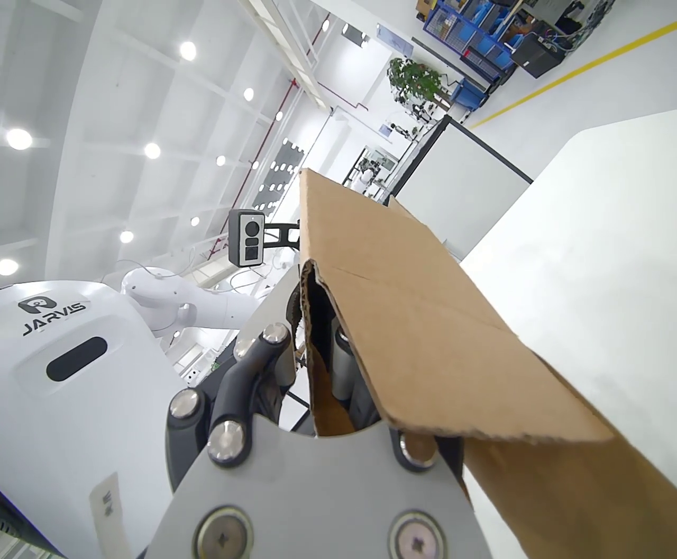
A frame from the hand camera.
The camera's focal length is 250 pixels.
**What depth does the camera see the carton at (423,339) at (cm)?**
9.1cm.

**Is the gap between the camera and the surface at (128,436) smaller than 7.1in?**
No.

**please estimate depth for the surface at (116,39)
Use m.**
2.852m.

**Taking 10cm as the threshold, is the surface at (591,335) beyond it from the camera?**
Yes.

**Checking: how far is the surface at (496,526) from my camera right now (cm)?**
23.4cm.

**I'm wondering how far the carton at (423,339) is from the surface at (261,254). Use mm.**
256mm.

